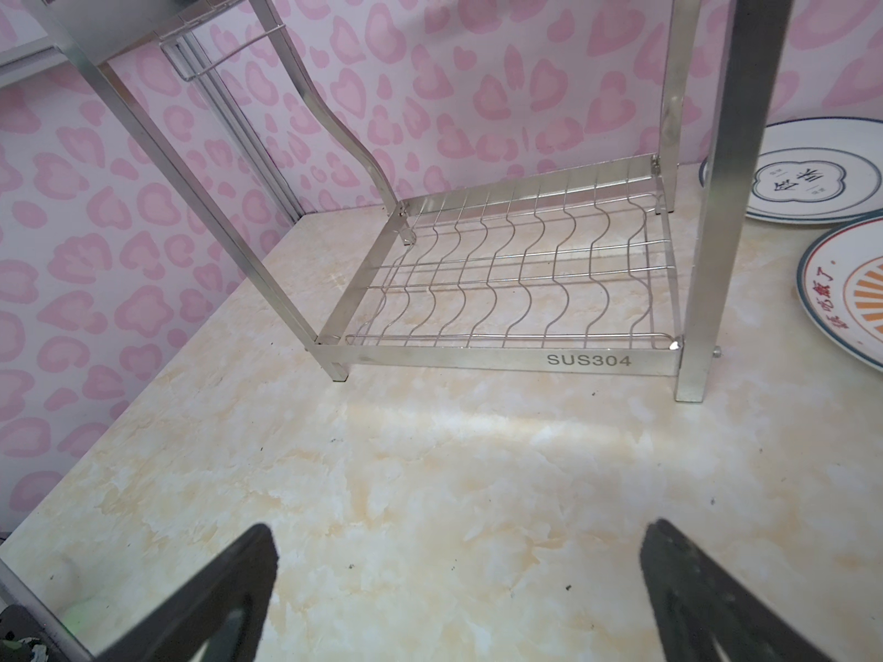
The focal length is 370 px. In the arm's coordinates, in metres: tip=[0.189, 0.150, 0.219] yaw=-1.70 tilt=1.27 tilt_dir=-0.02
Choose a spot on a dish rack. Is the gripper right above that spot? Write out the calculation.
Dish rack: pixel (515, 274)
Spot straight below the gripper: (563, 652)
Gap right in the picture ≈ 0.014 m, after correcting for the viewing angle (in raw pixels, the point is left of the landing spot)
Gap up in the picture ≈ 0.363 m
Picture right, in the arm's axes = (cos(yaw), sin(yaw)) = (cos(-1.70), sin(-1.70)) = (-0.129, -0.992)
Picture up, in the arm's axes = (-sin(yaw), cos(yaw)) = (0.992, -0.129)
Move = gap right * picture right + gap up * picture up = 0.014 * (-0.129, -0.992) + 0.363 * (0.992, -0.129) = (0.358, -0.061) m
Goal = tip + move = (0.189, 0.150) + (0.358, -0.061) = (0.547, 0.089) m
Length of the move = sqrt(0.358^2 + (-0.061)^2) = 0.363 m
Lined up (within 0.02 m)? 0.363 >= 0.02, so no
